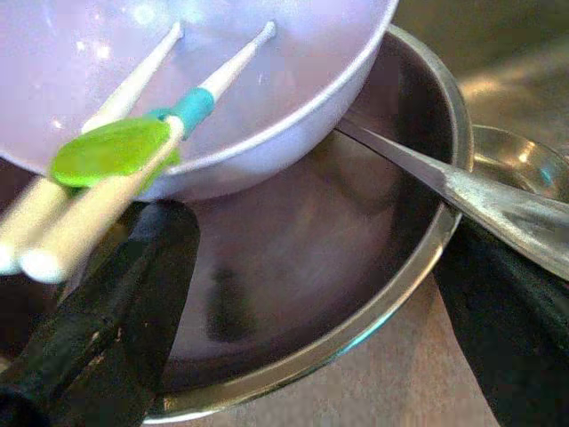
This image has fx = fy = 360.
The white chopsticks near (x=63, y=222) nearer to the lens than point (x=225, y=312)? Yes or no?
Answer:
Yes.
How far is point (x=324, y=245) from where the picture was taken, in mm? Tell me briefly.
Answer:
About 124 millimetres from the camera.
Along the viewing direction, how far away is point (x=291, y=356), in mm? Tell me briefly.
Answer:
Maybe 73 millimetres.
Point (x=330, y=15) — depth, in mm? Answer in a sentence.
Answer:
The camera is 128 millimetres from point (x=330, y=15).
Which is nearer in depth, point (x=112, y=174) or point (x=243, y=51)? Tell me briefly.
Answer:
Point (x=112, y=174), by the look of it.
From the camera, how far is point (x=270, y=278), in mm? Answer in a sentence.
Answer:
Point (x=270, y=278) sits about 121 millimetres away.
